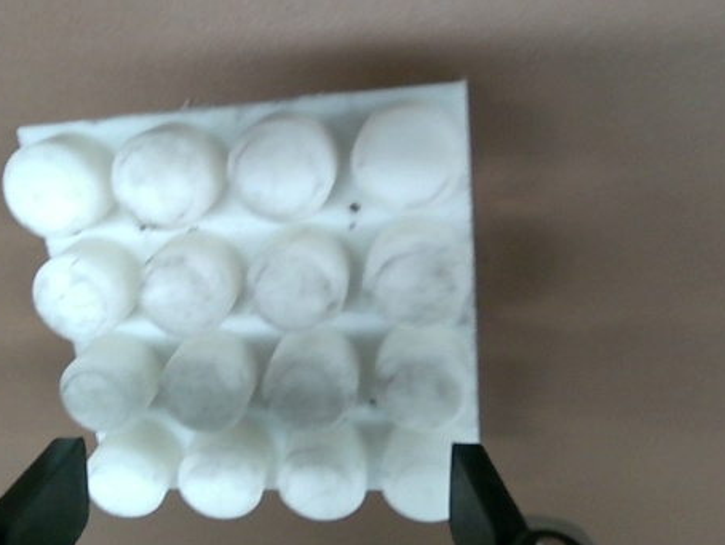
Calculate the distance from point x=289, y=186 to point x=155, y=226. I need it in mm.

39 millimeters

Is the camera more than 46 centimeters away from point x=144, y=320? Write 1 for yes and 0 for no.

0

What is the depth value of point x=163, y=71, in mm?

166 millimeters

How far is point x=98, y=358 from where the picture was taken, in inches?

7.2 inches

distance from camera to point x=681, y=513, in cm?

20.7 centimeters

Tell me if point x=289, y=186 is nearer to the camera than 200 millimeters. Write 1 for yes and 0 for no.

1

